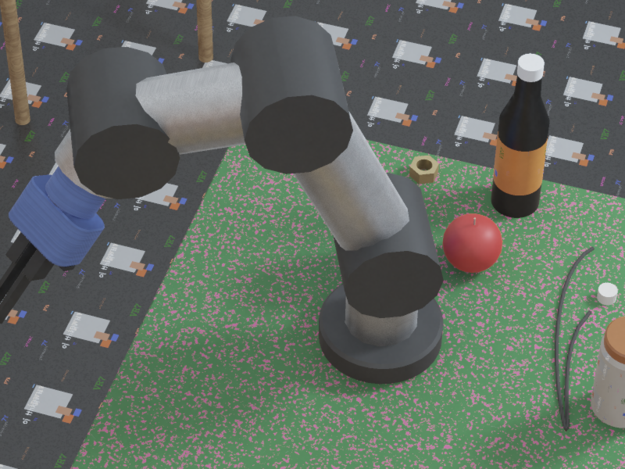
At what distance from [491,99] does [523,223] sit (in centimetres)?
140.9

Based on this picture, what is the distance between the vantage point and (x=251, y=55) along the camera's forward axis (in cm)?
210.5

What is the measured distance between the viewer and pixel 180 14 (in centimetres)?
410.0

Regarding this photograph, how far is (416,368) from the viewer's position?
2.374 m

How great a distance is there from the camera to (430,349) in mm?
2375

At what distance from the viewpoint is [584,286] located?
2.486 meters

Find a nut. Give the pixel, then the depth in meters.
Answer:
(423, 174), 2.589 meters

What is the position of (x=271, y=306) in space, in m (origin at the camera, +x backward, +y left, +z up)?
(-2.460, 0.049, -0.085)

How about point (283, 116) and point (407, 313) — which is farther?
point (407, 313)

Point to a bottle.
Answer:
(521, 144)

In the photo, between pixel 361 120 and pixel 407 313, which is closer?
pixel 407 313

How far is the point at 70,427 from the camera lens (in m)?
3.401

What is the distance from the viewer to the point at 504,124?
97.21 inches

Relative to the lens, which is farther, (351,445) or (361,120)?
(361,120)

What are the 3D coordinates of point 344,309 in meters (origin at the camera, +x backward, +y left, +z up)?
(-2.412, -0.038, -0.087)

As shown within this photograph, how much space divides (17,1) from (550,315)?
1.958 meters

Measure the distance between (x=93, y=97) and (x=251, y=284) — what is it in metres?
0.414

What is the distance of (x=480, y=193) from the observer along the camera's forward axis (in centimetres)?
259.0

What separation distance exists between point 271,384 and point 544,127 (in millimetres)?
447
